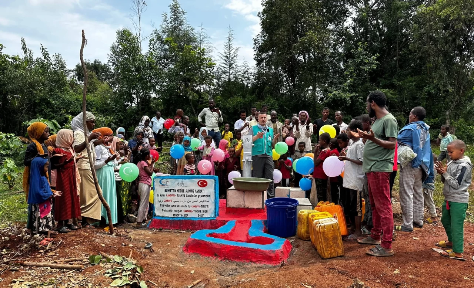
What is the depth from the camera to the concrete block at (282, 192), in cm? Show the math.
Opposite edges: (274, 191), (289, 191)
Physical span across the line of sight ≈ 31.3 cm
Span in the image = 289 − 274 = 15 px
Focal length ≈ 300 px
Depth = focal length × physical span ÷ span in the image = 300 × 31.3 ÷ 15 = 626.0 cm
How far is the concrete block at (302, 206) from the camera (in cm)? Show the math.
Opposite edges: (293, 198), (297, 215)
Physical span across the line of sight ≈ 31.0 cm
Span in the image = √((297 − 293)² + (215 − 198)²) = 17 px
Depth = focal length × physical span ÷ span in the image = 300 × 31.0 ÷ 17 = 547.1 cm
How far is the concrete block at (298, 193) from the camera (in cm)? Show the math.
Opposite edges: (289, 192), (305, 192)
Physical span across the line of sight ≈ 33.3 cm
Span in the image = 305 − 289 = 16 px
Depth = focal length × physical span ÷ span in the image = 300 × 33.3 ÷ 16 = 624.4 cm
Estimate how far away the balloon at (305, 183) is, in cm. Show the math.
Opposite edges: (305, 177), (305, 190)
Physical span across the line of sight ≈ 29.8 cm
Span in the image = 190 − 177 = 13 px
Depth = focal length × physical span ÷ span in the image = 300 × 29.8 ÷ 13 = 687.7 cm
